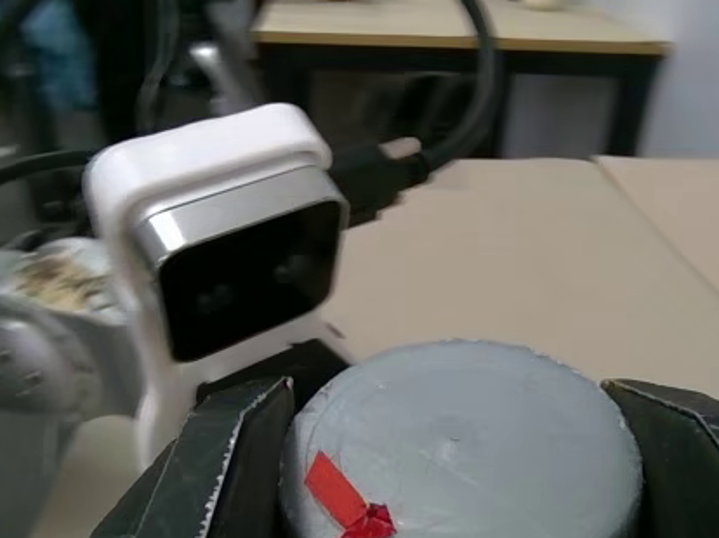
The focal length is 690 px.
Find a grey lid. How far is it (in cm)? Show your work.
Location: (461, 481)
Edge pixels: (282, 493), (638, 493)
Size in the image = 638 - 282 = 356 px
True size ≈ 4.4 cm
Distance from the camera = focal length × true size / size in the image = 690 × 4.4 / 356 = 8.5 cm
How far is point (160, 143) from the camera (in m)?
0.127
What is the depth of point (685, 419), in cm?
8.0
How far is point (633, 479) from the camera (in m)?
0.084
